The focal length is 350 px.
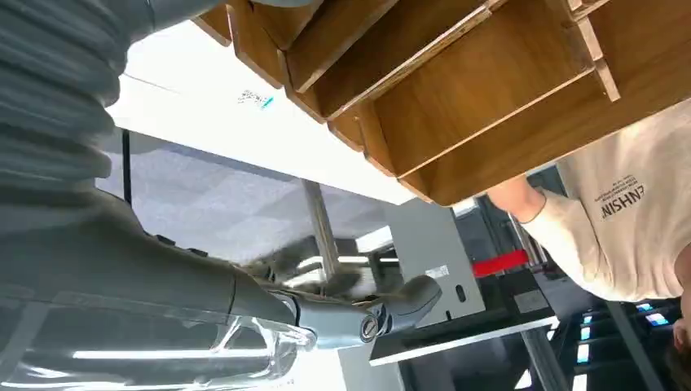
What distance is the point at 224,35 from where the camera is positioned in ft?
0.43

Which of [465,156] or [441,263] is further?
[441,263]

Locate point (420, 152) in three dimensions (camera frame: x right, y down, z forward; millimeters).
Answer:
(38, -23, 181)

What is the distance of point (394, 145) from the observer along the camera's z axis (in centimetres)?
19.1

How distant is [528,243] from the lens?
1156 millimetres

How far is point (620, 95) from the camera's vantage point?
154mm

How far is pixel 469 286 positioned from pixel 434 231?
184mm

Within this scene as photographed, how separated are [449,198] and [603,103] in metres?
0.08

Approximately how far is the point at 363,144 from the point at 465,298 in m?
0.89

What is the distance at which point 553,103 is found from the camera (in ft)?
0.56

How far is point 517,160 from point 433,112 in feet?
0.16

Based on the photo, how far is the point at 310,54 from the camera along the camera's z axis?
0.14 metres

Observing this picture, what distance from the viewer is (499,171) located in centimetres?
18.5

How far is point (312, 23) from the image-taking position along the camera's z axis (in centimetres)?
14.0

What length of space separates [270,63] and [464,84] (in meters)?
0.09

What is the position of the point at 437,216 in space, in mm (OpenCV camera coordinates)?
(274, 55, 1067)

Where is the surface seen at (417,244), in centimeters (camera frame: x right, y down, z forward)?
(21.3, 14.1, 106.2)

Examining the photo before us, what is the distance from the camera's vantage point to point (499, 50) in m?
0.16

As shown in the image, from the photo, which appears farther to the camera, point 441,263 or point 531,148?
point 441,263

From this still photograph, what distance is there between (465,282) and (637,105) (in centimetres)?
88.6
